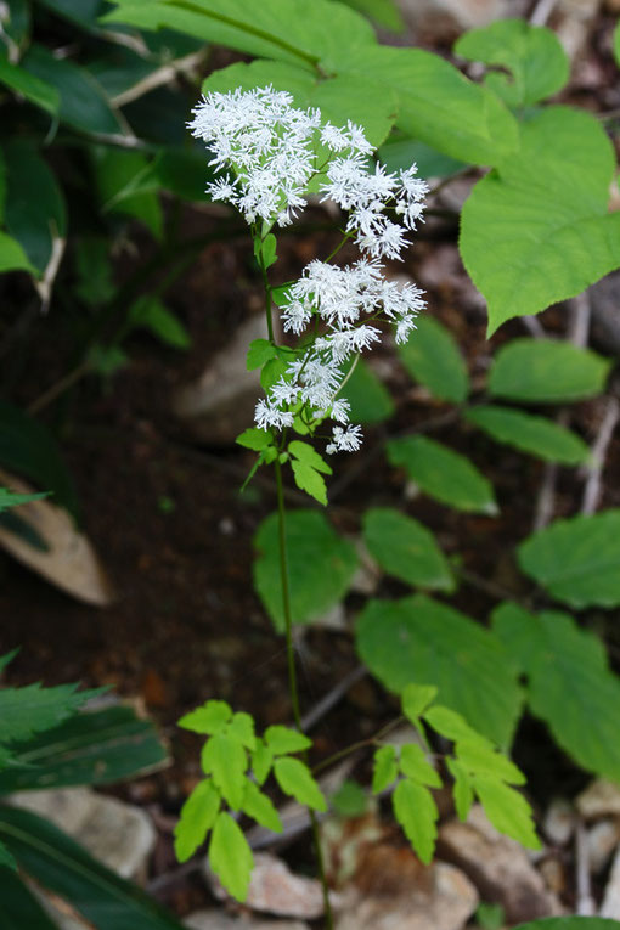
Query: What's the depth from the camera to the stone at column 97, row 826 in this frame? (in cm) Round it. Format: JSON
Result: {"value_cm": 69}
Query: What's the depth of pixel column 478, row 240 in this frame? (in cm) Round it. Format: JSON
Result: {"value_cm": 47}
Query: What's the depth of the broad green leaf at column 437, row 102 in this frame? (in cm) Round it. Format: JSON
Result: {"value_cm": 51}
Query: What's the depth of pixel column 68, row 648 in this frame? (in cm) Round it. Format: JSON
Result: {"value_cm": 75}
